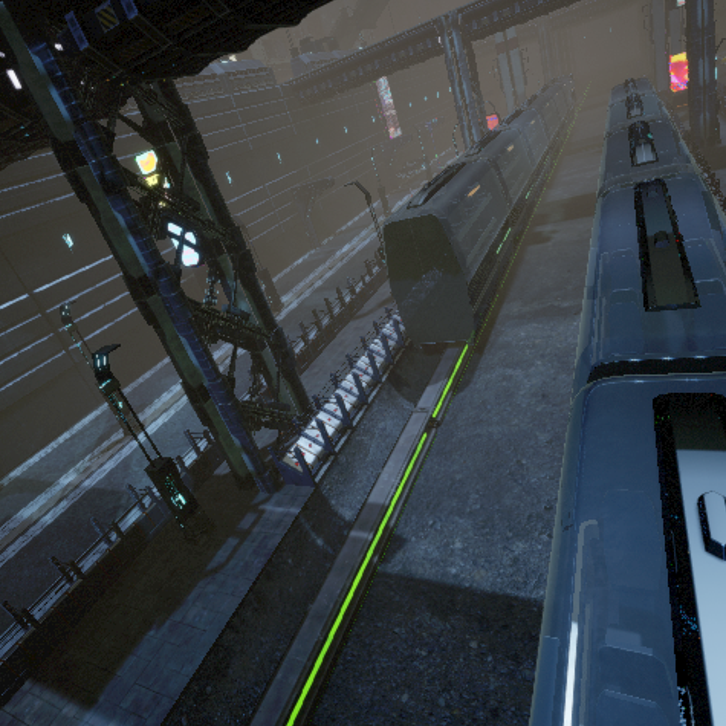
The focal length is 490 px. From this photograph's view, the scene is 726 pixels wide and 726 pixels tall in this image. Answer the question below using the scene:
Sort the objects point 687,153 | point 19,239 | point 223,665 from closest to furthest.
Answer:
1. point 223,665
2. point 687,153
3. point 19,239

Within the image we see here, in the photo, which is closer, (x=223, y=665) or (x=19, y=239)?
(x=223, y=665)

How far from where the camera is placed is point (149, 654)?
10.3m

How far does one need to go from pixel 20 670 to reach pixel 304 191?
32114mm

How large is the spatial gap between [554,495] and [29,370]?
20.9m

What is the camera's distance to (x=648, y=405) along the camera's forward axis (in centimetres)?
560

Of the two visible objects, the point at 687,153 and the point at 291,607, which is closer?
the point at 291,607

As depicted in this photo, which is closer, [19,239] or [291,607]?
[291,607]

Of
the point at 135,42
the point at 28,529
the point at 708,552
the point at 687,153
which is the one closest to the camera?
the point at 708,552

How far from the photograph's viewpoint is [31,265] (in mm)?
20978

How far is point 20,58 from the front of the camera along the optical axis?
901 cm

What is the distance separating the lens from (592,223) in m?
27.2

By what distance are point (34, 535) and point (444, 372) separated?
553 inches

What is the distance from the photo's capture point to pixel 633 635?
4.43 metres

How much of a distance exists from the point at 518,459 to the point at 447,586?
414 centimetres

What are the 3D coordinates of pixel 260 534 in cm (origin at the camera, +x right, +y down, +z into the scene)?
(-254, 421, 1235)

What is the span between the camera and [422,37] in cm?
3186

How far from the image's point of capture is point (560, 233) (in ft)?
90.2

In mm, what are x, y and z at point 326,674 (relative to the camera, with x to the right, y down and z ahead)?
(-713, 6005, 9768)

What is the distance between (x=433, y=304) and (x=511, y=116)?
1941 centimetres

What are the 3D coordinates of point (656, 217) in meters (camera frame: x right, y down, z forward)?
(5.07, -2.53, 8.34)

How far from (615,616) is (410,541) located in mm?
5863

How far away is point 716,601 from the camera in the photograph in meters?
2.94
